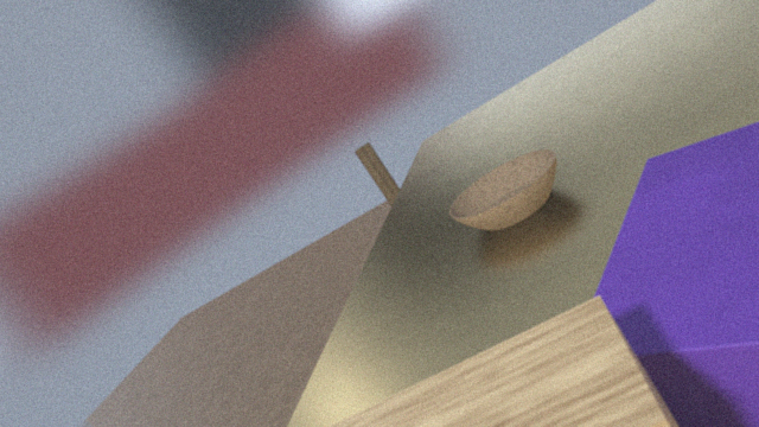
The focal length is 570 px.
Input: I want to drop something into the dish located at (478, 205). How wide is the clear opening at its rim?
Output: 97 mm.
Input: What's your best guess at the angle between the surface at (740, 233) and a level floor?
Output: 0 degrees.
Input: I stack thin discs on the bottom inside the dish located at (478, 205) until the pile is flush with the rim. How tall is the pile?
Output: 22 mm.
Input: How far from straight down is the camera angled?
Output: 78 degrees.
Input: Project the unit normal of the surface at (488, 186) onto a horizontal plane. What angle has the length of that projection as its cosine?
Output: 32 degrees.
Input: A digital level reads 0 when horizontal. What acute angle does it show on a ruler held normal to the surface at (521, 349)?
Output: 90 degrees.
